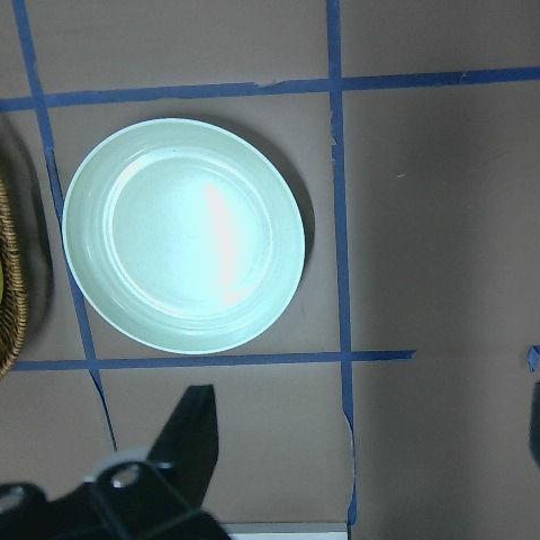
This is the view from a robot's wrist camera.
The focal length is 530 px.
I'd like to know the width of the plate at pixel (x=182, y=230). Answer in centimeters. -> 19.7 centimetres.
